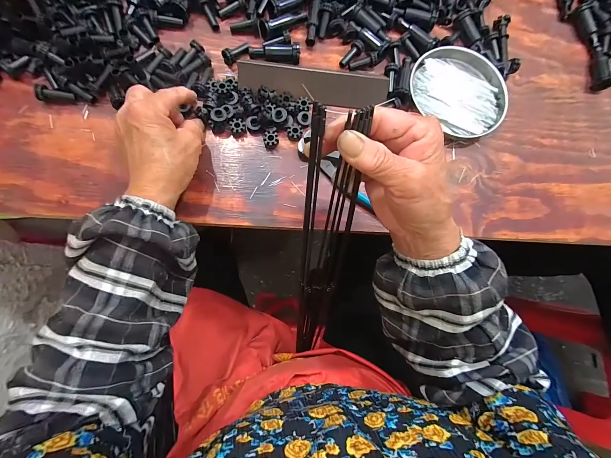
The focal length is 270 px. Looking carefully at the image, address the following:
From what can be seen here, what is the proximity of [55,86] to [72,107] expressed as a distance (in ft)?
0.095

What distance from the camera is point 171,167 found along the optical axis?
0.848 ft

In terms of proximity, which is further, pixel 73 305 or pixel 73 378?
pixel 73 305

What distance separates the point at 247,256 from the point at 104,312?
0.834 metres

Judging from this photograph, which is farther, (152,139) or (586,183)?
(586,183)

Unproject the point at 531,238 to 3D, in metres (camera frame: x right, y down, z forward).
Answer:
(0.291, 0.012, 0.352)

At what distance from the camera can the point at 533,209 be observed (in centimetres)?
36.2

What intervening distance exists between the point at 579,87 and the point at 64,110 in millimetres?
714

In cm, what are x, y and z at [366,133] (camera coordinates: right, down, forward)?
(4.4, -6.9, 19.7)

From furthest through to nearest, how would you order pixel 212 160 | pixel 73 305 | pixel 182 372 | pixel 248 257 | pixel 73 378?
pixel 248 257 → pixel 182 372 → pixel 212 160 → pixel 73 305 → pixel 73 378

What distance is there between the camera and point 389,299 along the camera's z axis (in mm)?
285

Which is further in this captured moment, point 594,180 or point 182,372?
point 182,372

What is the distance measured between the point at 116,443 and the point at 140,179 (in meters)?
0.214

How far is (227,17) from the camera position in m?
0.370

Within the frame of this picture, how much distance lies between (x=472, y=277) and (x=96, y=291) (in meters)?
0.320

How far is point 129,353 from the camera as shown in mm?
227

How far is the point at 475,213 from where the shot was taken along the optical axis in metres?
0.353

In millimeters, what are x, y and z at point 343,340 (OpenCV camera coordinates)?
(78, 226, 556)

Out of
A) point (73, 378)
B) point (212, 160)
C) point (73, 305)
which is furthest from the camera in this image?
point (212, 160)

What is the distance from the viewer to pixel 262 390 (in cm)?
35.8

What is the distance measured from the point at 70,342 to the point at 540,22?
2.353ft

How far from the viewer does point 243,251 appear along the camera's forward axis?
1.053 metres

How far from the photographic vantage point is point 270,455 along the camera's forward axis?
0.206m
